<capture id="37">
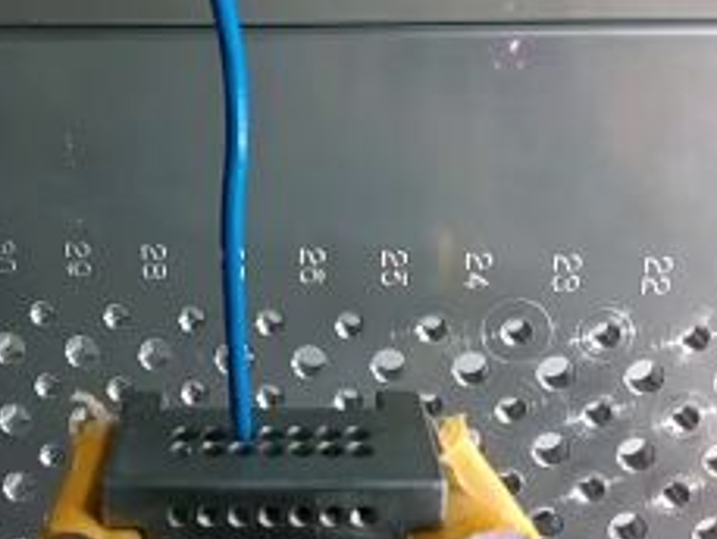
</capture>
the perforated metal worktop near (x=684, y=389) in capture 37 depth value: 23.5 cm
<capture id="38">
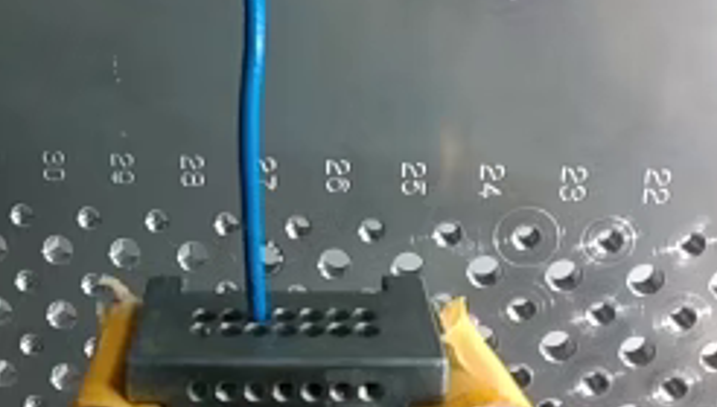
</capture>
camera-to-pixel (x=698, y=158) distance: 22.8 cm
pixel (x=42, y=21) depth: 22.9 cm
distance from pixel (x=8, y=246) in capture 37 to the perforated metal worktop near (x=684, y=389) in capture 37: 17.0 cm
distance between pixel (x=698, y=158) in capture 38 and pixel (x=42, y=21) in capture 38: 17.2 cm
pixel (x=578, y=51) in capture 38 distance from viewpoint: 22.3 cm
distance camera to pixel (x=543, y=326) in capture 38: 24.2 cm
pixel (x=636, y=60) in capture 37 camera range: 21.9 cm
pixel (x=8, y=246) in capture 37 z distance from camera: 23.4 cm
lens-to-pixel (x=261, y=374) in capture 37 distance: 23.9 cm
